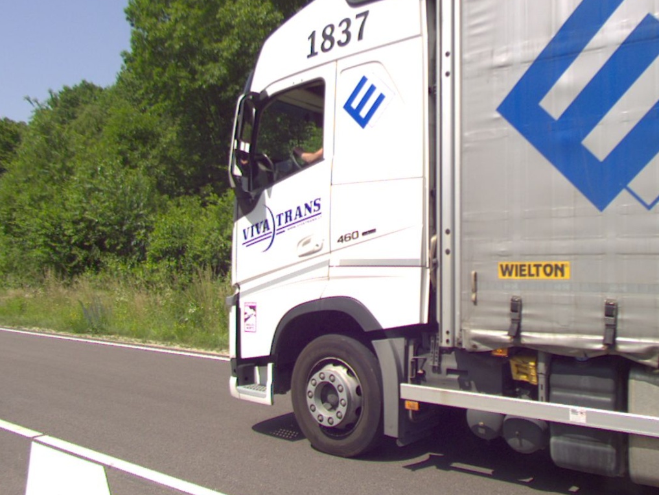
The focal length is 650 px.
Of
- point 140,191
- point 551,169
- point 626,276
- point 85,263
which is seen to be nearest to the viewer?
point 626,276

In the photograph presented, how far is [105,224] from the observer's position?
986 inches

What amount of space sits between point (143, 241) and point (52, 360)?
11593 mm

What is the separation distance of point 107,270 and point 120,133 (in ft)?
46.2

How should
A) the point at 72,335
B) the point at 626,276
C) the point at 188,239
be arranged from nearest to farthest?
the point at 626,276 → the point at 72,335 → the point at 188,239

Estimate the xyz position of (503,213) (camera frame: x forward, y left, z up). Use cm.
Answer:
(437, -120, 23)

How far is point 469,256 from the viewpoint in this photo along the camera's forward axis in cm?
415

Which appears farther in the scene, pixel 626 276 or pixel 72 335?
pixel 72 335

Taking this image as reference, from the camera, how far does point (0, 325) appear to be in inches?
690

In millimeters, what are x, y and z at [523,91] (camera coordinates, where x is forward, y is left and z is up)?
(3990, -1222, 947)

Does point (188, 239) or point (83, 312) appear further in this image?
point (188, 239)

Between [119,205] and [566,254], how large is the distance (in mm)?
20332

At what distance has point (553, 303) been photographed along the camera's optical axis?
372cm

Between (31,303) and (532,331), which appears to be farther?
(31,303)

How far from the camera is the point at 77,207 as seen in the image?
922 inches

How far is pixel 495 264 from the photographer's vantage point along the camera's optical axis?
443 centimetres

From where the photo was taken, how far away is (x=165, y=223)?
20558 millimetres

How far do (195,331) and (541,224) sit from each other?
34.4 ft

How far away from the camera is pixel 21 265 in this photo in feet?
84.1

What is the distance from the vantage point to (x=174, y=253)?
2044 centimetres

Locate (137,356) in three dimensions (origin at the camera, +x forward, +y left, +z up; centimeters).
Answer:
(1063, 307, -170)

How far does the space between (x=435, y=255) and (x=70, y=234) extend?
22.4 m

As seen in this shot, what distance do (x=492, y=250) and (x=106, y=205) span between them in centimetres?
1984
